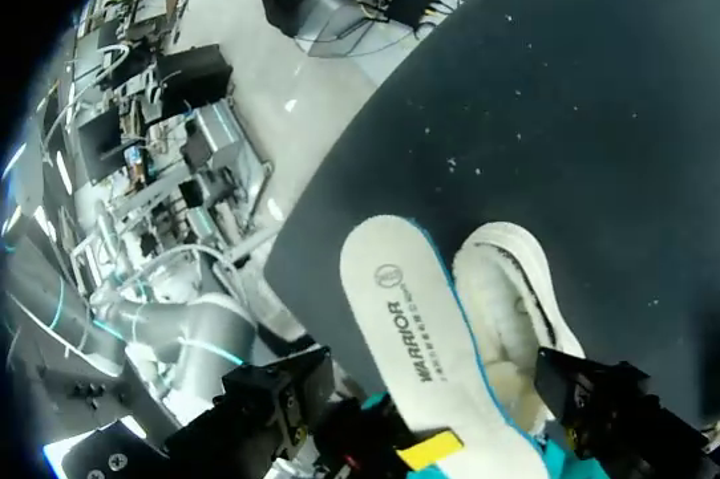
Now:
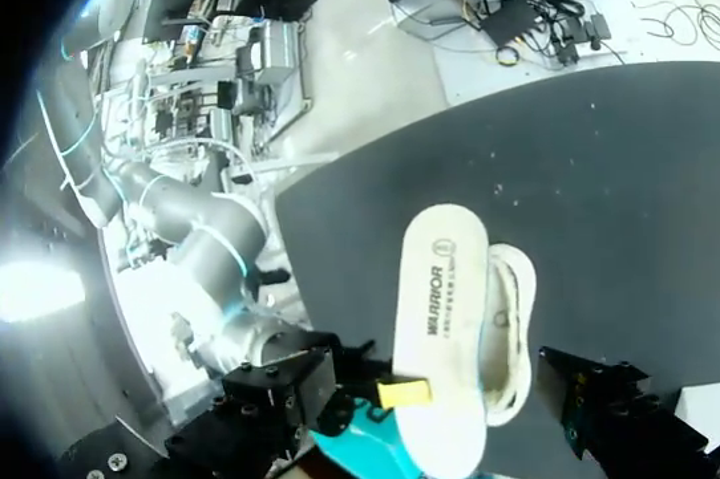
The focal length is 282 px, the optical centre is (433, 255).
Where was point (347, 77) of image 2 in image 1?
[292, 125]
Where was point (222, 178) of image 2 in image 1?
[216, 273]
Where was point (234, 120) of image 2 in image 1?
[211, 212]
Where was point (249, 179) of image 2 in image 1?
[246, 259]
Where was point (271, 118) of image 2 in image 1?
[242, 195]
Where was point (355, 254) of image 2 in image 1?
hidden
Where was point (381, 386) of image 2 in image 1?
[402, 452]
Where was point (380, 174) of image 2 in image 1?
[334, 207]
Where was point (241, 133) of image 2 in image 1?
[223, 220]
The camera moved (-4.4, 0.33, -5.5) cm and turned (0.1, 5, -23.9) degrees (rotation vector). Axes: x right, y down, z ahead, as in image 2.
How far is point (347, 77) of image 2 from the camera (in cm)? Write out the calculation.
Match in image 1: (292, 125)
Lens distortion: too large to triangulate
Estimated depth ≈ 125.3 cm
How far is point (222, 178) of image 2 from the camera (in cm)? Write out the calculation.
Match in image 1: (216, 273)
Lens distortion: too large to triangulate
Estimated depth ≈ 91.2 cm
